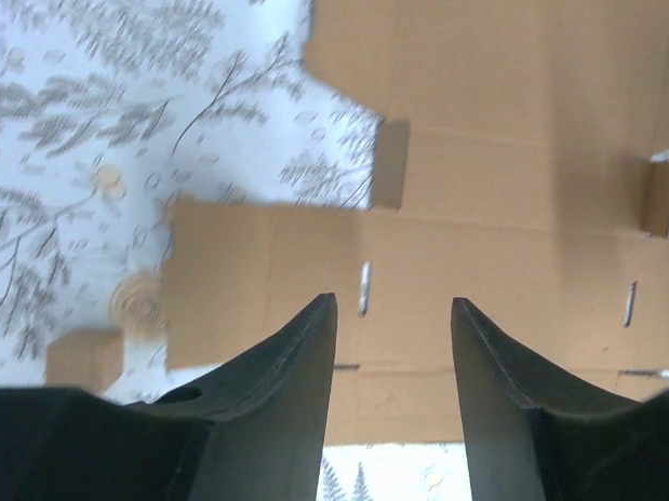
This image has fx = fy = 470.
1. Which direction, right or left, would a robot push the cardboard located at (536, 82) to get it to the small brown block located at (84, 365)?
left
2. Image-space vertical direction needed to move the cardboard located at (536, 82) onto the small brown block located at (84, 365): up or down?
down
